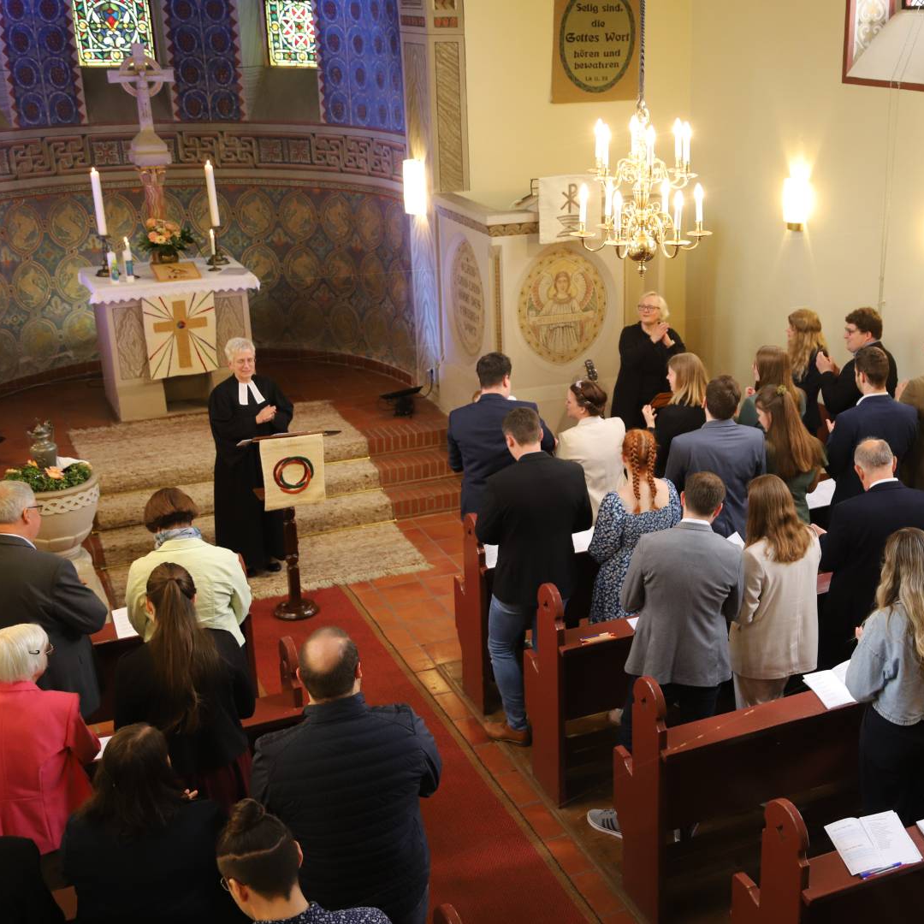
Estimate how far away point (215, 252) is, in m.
9.949
